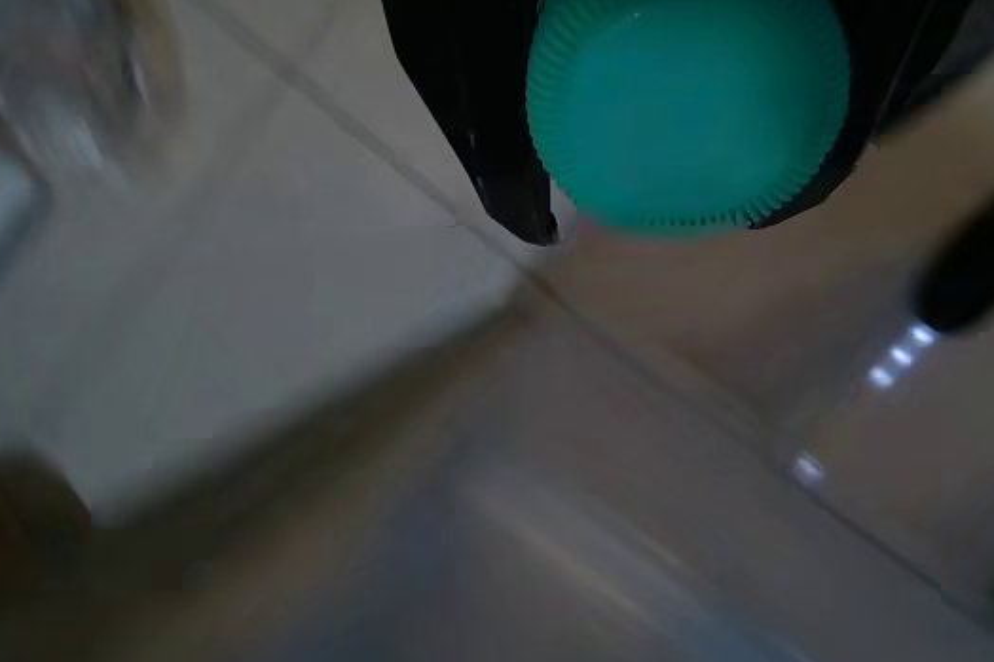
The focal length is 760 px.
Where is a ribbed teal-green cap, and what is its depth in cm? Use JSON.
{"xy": [687, 84], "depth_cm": 6.8}
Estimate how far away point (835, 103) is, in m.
0.070
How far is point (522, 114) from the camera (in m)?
0.079
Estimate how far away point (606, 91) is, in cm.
6.8
